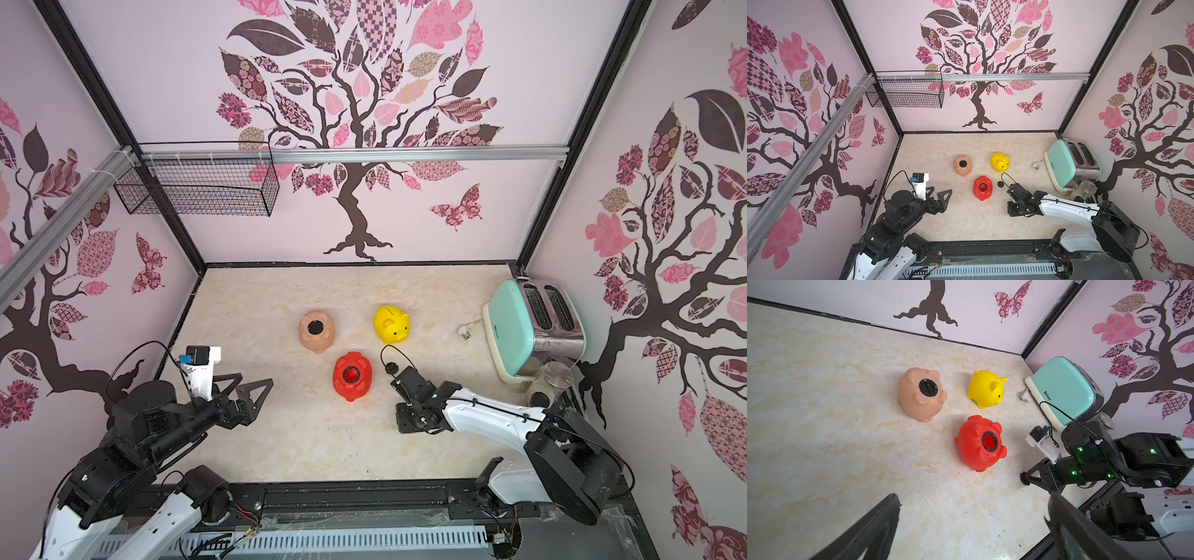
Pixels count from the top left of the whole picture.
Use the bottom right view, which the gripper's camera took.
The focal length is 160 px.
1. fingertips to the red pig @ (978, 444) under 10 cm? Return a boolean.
false
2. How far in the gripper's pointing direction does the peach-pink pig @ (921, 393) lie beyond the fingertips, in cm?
It's 25.8 cm.
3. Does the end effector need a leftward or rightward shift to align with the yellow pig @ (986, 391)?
Right for the yellow pig @ (986, 391).
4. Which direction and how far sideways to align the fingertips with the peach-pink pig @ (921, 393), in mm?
My estimate is 110 mm to the left.
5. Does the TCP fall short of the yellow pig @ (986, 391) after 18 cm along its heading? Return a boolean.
true
